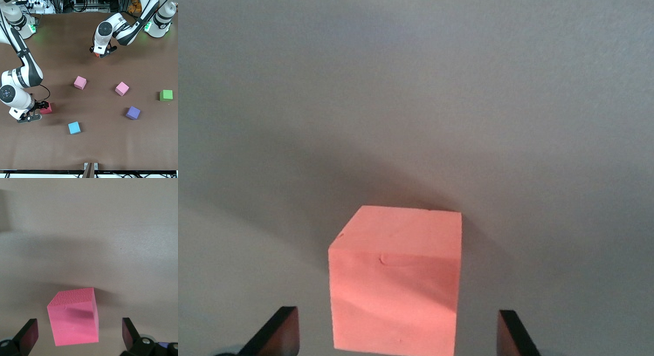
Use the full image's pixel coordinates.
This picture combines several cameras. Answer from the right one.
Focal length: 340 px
In the eye-in-hand camera, the up/down gap between the gripper's aim and the orange block at 397,283 is 2.5 cm up.
The orange block at 397,283 appears at a camera distance of 15.4 cm.
